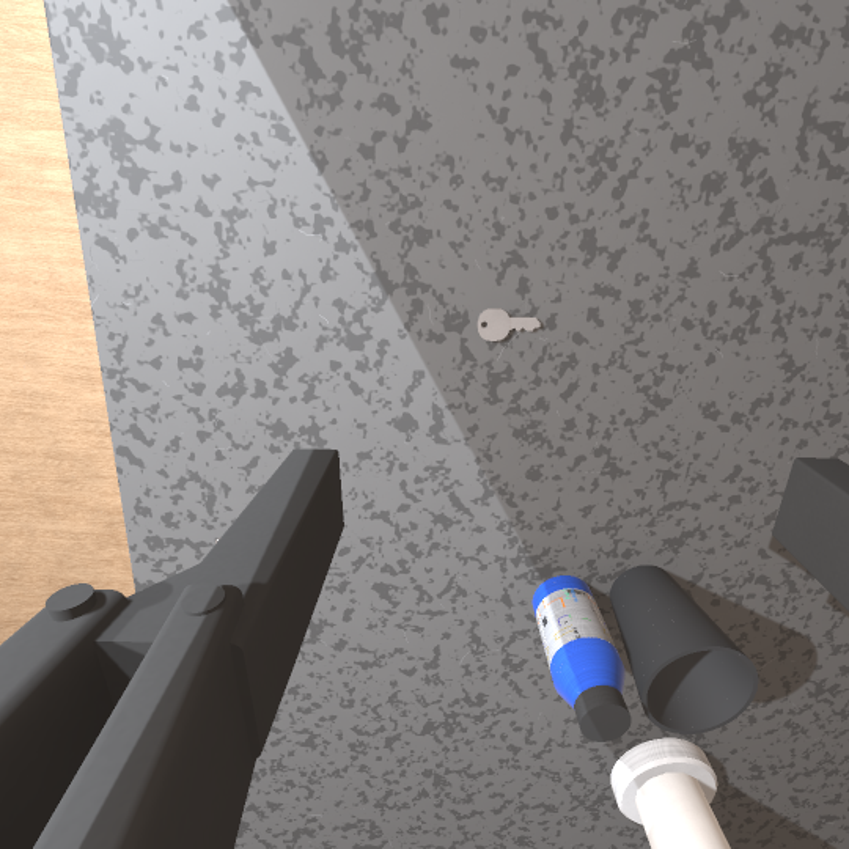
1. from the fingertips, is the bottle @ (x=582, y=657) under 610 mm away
yes
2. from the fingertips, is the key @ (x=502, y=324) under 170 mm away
no
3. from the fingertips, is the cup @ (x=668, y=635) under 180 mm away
no
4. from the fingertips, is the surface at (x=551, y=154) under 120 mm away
no
